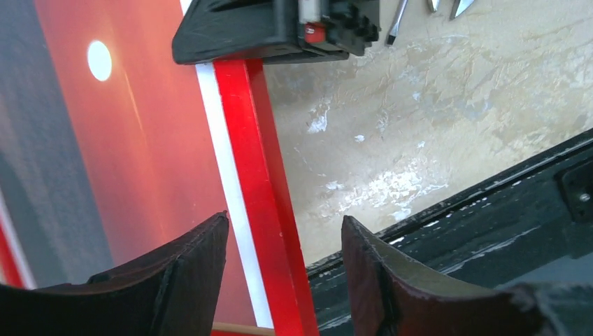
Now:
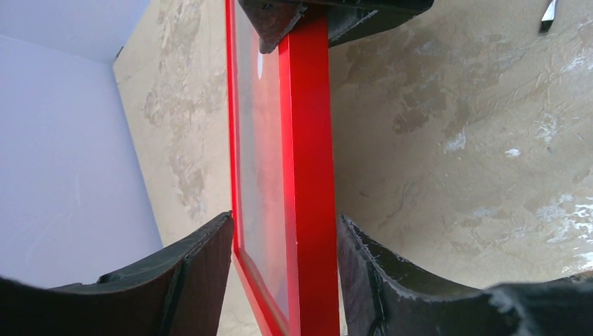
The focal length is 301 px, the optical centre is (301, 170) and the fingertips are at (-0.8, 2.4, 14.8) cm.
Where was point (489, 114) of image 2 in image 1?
[346, 103]
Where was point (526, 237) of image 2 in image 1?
[362, 204]
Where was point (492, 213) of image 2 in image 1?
[341, 187]
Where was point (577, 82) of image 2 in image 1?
[402, 90]
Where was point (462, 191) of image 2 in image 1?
[320, 168]
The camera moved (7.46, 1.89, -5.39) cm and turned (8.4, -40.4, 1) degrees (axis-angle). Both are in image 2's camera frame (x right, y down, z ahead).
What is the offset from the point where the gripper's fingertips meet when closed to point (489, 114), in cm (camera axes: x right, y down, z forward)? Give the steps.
Same point in image 1: (346, 103)
Lens distortion: small
Without the rotation = (346, 103) rotated by (-8.4, 40.4, -1) degrees = (638, 125)
Disparity in x = 638 - 489 = 149 px
Pixels from centre = 638 - 301 = 337 px
Depth = (focal length * move right - pixels from centre * move ahead) / disparity = (301 * 7.46 - 337 * (-5.39)) / 149 = (2245.46 - (-1816.43)) / 149 = 4061.89 / 149 = 27.3 cm
Right of the camera ≈ 17.3 cm
Down from the camera ≈ -5.1 cm
Offset = (right, down, depth) - fingertips = (17.3, -5.1, 27.3) - (-0.8, 2.4, 14.8) = (18.1, -7.5, 12.5) cm
Between the fingers? no
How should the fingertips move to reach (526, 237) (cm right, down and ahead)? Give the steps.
Same point in image 1: (362, 204)
Lens distortion: small
Without the rotation = (362, 204) rotated by (-8.4, 40.4, -1) degrees = (698, 283)
Disparity in x = 698 - 526 = 172 px
Pixels from centre = 698 - 301 = 397 px
Depth = (focal length * move right - pixels from centre * move ahead) / disparity = (301 * 7.46 - 397 * (-5.39)) / 172 = (2245.46 - (-2139.83)) / 172 = 4385.29 / 172 = 25.5 cm
Right of the camera ≈ 19.4 cm
Down from the camera ≈ 5.7 cm
Offset = (right, down, depth) - fingertips = (19.4, 5.7, 25.5) - (-0.8, 2.4, 14.8) = (20.2, 3.3, 10.7) cm
Between the fingers? no
